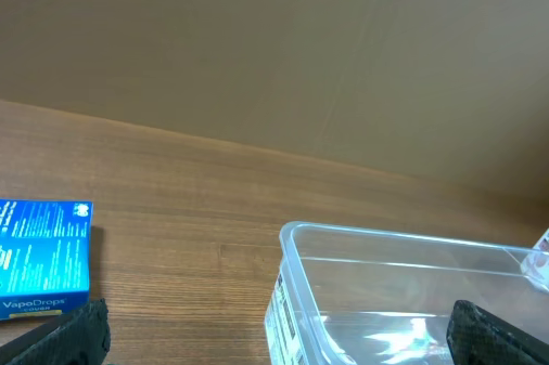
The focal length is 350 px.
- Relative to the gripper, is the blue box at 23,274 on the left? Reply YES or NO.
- YES
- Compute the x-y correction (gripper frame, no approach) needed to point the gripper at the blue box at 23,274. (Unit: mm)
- It's 182 mm left and 89 mm down.
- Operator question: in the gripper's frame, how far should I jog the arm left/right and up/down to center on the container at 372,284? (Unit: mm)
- Go 89 mm right and 155 mm down.
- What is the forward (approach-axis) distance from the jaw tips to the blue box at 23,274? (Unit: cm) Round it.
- The blue box at 23,274: 13 cm.
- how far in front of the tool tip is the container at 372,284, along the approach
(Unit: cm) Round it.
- Roughly 19 cm.
